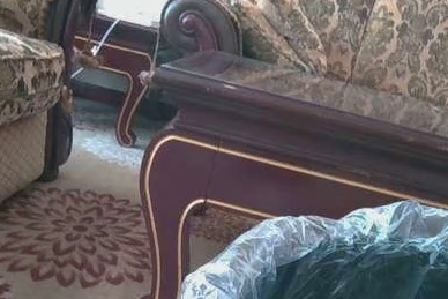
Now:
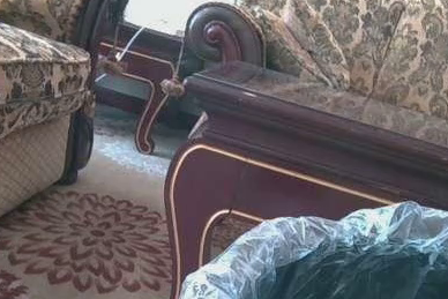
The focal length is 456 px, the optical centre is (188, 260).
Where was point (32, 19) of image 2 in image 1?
[3, 15]
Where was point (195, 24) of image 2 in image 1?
[170, 15]
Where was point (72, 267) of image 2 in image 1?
[55, 263]
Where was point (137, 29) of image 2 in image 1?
[112, 21]
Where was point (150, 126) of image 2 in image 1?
[130, 119]
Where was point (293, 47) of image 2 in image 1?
[269, 34]
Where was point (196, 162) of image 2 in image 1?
[169, 153]
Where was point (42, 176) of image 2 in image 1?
[21, 173]
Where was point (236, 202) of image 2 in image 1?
[210, 191]
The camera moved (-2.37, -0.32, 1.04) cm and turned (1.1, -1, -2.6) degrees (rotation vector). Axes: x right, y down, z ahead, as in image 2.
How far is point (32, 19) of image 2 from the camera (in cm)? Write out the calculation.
In image 1: (3, 15)
Lens distortion: small
With the camera's turn undone = (3, 15) rotated by (-1.1, 1, 2.6) degrees = (25, 20)
Shift in x = 25 - 32 = -7 px, too small to triangulate
Depth ≈ 114.2 cm
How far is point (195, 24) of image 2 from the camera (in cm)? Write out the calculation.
In image 1: (170, 15)
Lens distortion: small
With the camera's turn undone = (170, 15) rotated by (-1.1, 1, 2.6) degrees = (189, 26)
Shift in x = 189 - 195 = -6 px, too small to triangulate
Depth ≈ 165.9 cm
